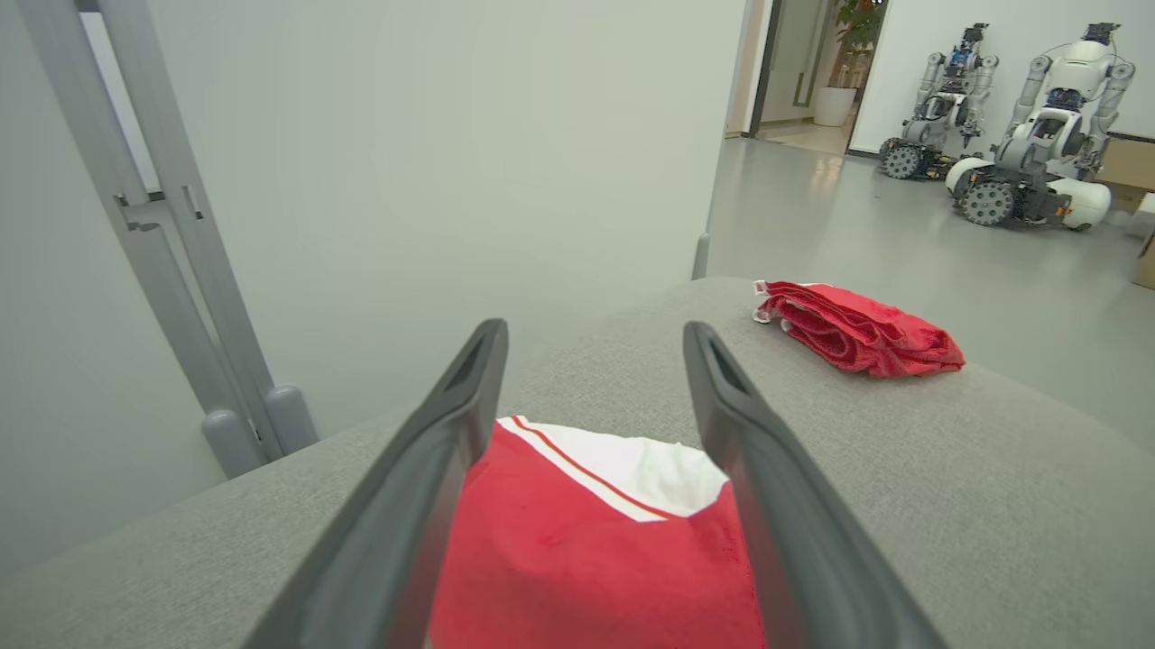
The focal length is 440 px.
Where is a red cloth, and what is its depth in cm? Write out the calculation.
Position in the image: (868, 336)
Edge pixels: (843, 368), (869, 298)
Span in the image = sqrt((869 - 843)^2 + (368 - 298)^2) = 75 px
Physical span ≈ 7.2 cm
Depth = focal length * physical span / span in the image = 440 * 7.2 / 75 = 42.2 cm
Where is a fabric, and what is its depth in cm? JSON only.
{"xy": [579, 569], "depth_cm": 15.6}
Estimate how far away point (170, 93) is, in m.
0.386
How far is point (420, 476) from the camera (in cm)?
6.8
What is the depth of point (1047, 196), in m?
2.152
